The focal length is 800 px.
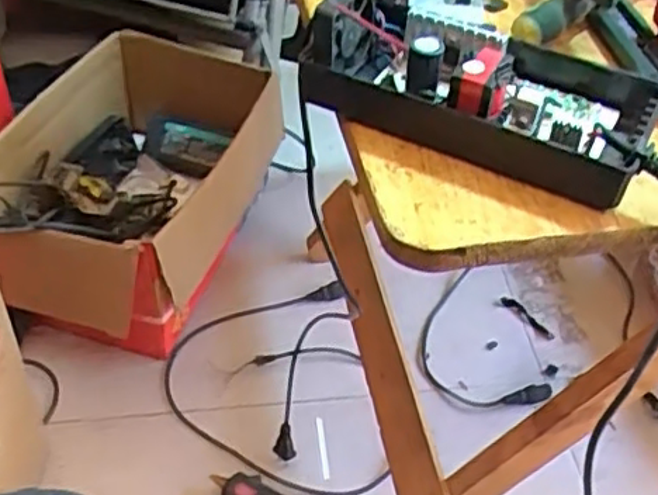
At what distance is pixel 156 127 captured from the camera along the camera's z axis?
1193 millimetres

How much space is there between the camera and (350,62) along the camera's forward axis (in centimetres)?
45.2

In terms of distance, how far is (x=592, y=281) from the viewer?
103.6 centimetres

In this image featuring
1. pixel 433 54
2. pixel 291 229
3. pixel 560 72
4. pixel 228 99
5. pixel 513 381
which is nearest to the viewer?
pixel 433 54

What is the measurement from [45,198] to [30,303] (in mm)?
171

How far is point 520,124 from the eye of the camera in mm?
388

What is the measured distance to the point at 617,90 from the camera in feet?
1.416

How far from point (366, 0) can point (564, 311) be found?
0.714m

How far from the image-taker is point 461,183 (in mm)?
406

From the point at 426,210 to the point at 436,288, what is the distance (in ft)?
2.288

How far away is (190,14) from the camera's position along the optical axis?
1111 millimetres

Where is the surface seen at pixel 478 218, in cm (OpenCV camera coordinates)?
(7.2, -1.4, 38.4)

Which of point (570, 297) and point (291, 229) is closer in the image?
point (570, 297)

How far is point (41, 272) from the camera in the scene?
0.845 m

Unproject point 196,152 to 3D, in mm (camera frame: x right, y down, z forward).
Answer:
(-191, -137, 1166)

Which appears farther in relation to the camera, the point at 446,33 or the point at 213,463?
the point at 213,463

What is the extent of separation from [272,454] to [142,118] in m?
0.586

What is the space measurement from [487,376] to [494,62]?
65.1 cm

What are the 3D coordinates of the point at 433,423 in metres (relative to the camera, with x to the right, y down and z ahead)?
(0.123, 0.207, 0.944)

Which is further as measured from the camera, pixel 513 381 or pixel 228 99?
pixel 228 99

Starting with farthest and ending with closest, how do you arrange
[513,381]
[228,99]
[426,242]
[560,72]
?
[228,99] > [513,381] > [560,72] > [426,242]

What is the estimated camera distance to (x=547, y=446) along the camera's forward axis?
0.708 meters

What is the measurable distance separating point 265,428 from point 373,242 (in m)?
0.293
